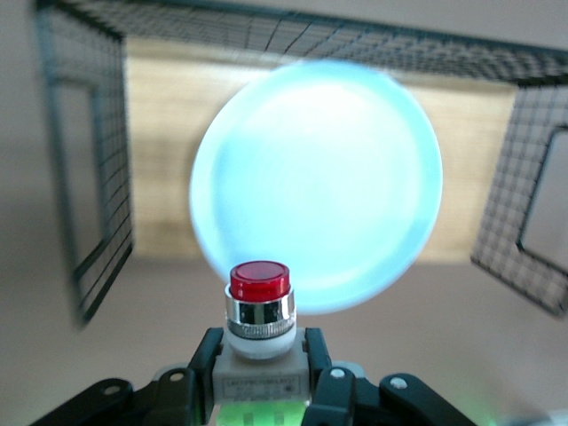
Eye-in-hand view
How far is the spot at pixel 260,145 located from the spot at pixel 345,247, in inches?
4.3 inches.
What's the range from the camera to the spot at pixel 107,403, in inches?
4.0 inches.
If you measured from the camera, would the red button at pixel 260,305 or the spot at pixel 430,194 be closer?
The red button at pixel 260,305.
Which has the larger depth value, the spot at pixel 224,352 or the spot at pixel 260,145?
The spot at pixel 260,145.
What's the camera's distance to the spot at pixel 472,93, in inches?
12.4 inches.
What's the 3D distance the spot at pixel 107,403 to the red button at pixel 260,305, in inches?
2.3 inches.
